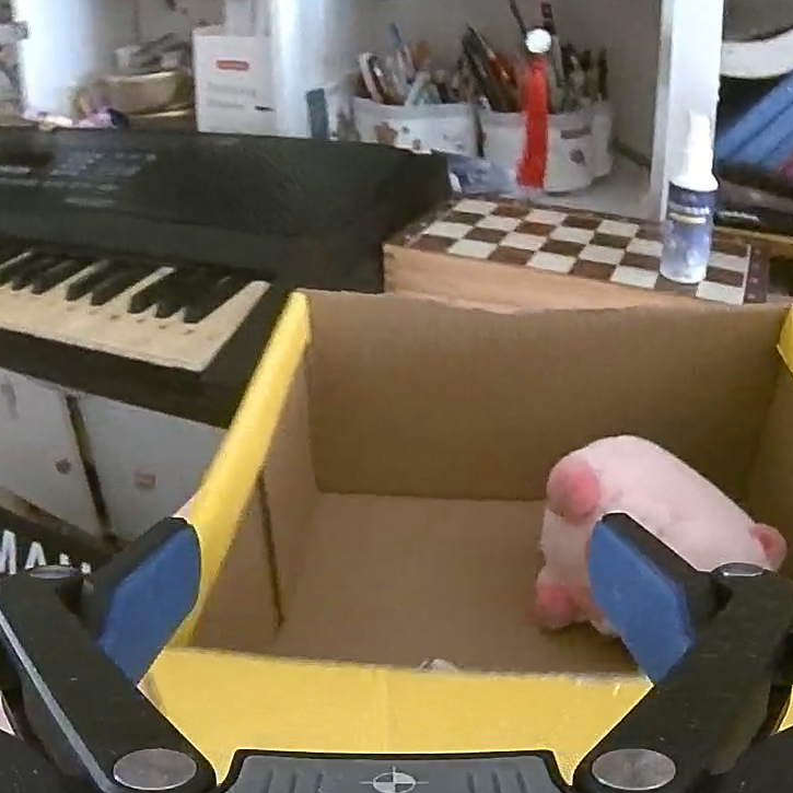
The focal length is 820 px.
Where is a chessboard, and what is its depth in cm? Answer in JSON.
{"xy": [476, 247], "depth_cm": 60.6}
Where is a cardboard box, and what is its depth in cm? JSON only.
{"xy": [366, 509], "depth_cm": 41.0}
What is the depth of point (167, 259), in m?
0.662
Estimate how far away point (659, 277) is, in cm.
55.4
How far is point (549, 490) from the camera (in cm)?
30.6
